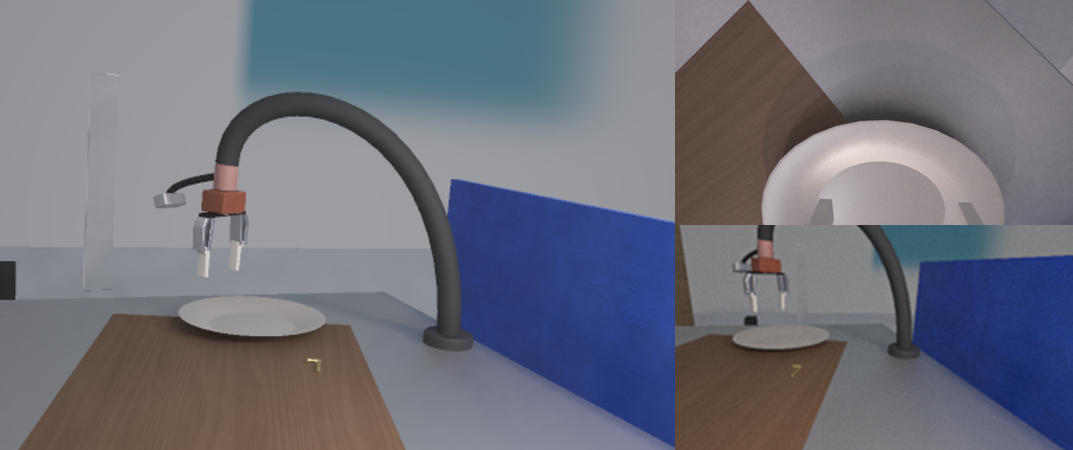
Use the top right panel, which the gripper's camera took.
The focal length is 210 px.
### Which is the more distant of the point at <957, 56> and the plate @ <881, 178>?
plate @ <881, 178>

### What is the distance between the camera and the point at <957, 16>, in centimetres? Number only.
17.1

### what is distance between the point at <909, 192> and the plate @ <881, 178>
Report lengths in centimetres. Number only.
3.7

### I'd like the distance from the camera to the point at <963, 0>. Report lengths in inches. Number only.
6.6

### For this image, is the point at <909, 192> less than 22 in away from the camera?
yes

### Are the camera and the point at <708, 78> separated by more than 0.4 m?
no

